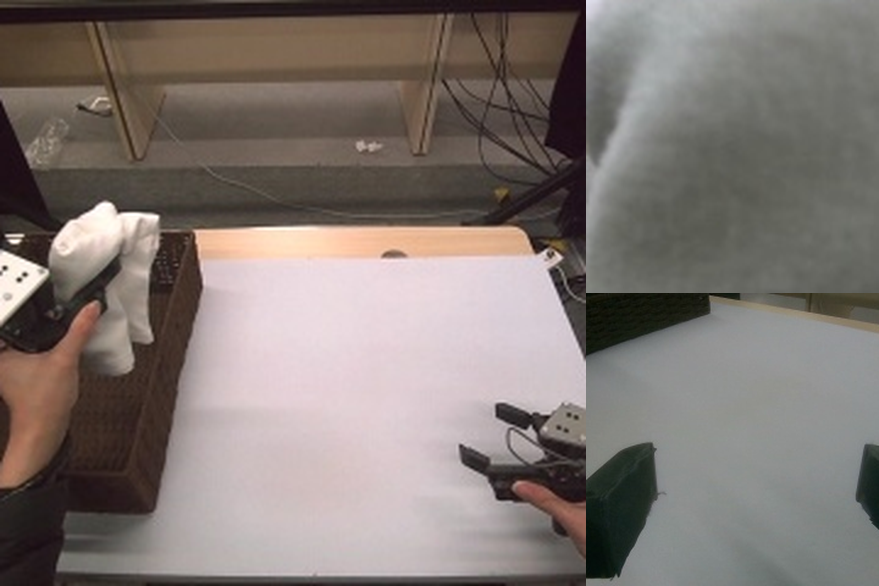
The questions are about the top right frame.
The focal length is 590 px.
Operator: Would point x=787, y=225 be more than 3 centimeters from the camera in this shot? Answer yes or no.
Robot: yes
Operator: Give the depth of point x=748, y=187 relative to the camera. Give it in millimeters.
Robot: 53 millimeters
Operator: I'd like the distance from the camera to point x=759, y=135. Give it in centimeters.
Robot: 5.2 centimeters
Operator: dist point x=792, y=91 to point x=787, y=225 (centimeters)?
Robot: 1.2 centimeters
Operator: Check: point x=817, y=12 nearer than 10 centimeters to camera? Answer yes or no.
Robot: yes
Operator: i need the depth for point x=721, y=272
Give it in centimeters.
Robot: 5.4 centimeters
